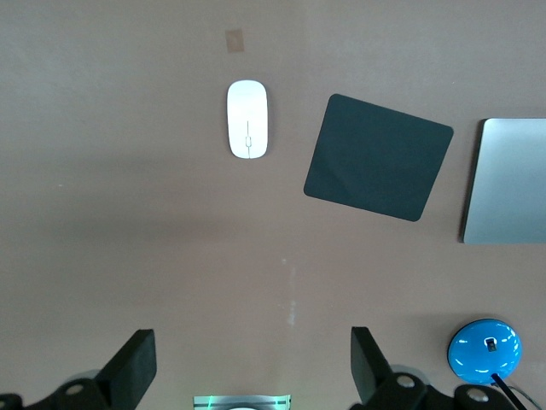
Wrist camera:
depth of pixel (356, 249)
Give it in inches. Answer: Somewhere near 22.6 inches.
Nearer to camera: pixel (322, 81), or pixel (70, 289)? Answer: Should be pixel (322, 81).
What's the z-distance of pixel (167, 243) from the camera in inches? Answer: That's 21.8 inches.
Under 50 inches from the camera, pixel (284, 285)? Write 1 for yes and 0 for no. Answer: 1
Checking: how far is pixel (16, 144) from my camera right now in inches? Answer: Depth: 19.6 inches.
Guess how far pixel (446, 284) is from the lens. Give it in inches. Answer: About 23.7 inches.
